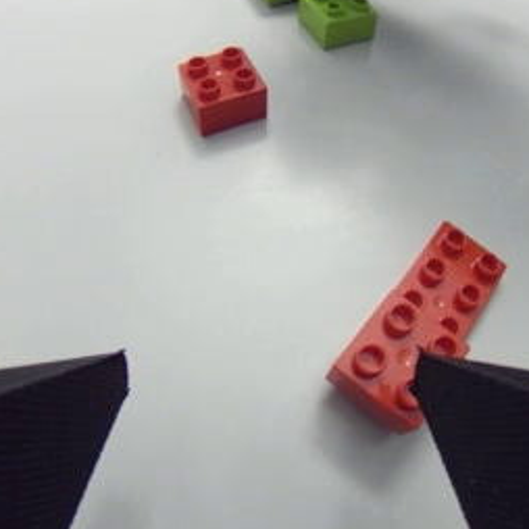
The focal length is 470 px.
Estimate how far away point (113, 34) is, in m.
0.24
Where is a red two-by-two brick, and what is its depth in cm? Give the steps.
Location: (221, 82)
Edge pixels: (188, 99), (260, 78)
Apparent size = sqrt((260 - 188)^2 + (99 - 78)^2) = 75 px
Physical size: about 3.1 cm
Depth = focal length * physical size / apparent size = 470 * 3.1 / 75 = 19.4 cm
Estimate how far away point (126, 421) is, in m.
0.15
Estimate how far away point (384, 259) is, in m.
0.18
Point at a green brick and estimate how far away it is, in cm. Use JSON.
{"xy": [338, 17], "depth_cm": 21.8}
